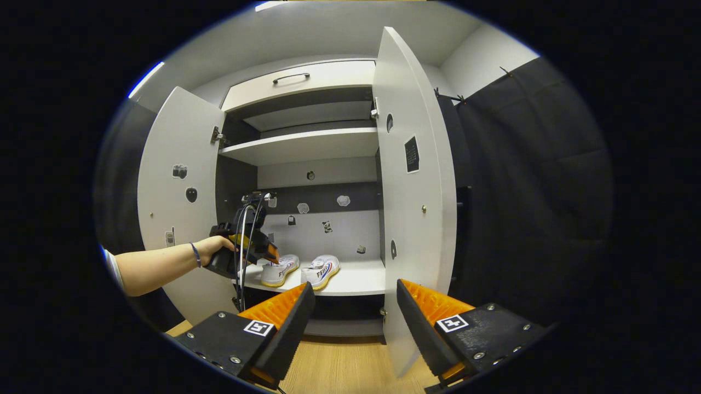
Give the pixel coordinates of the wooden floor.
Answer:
(339,372)

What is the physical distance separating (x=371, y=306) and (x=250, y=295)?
1.407ft

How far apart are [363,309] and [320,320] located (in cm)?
15.6

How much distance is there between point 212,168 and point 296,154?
0.275 m

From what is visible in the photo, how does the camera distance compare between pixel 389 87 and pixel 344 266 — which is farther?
pixel 344 266

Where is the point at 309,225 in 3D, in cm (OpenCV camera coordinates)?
(-16.0, 10.4, 63.8)

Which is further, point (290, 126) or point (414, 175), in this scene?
point (290, 126)

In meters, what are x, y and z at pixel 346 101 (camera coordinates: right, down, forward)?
(-0.017, -0.352, 0.461)

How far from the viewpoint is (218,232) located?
0.297 meters

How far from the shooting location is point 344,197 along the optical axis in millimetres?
638

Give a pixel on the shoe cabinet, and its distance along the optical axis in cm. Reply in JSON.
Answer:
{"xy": [307, 145], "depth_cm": 45.8}

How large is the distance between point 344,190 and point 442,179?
52.3 cm

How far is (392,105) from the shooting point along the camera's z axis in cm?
23.2

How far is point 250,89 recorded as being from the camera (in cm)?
37.1

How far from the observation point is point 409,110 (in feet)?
0.550

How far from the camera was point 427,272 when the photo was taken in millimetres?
146

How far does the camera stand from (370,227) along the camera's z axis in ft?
2.097

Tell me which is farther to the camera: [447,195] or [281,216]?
[281,216]

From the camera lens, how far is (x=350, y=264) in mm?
557
